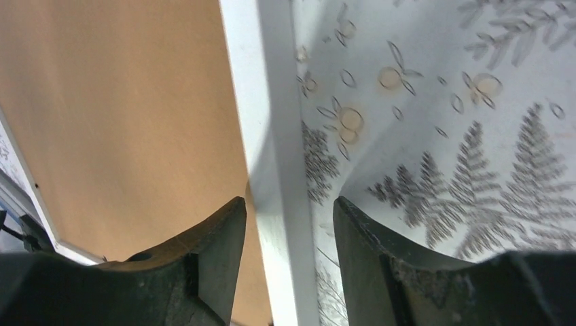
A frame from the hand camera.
I want to know how far pixel (378, 66) is from pixel (528, 111). Give it in inches. No need to be exact. Tell me briefly.

Best guess: 2 inches.

Measure the straight-line distance from pixel (279, 225) to pixel (142, 90). Give it in inches. No need to be exact. Answer in a sentence.

It's about 5 inches.

What's the camera depth reading for pixel (142, 90)? Give it in inches. No need to be exact. Answer in a sentence.

The camera is 7 inches from pixel (142, 90).

Is pixel (528, 111) set back farther from the camera than pixel (58, 172)? Answer yes or no.

No.

Compute the depth of pixel (279, 225) in camera coordinates. Give it in inches. No need to be exact. Answer in a sentence.

It's roughly 6 inches from the lens.

Guess how far pixel (378, 66) is from the lens. Give it in inches. No need to be exact. Answer in a sentence.

That's 5 inches.

How far is pixel (109, 125) to pixel (58, 172)? Give it in inches. No need to be exact. Answer in a sentence.

It's about 5 inches.

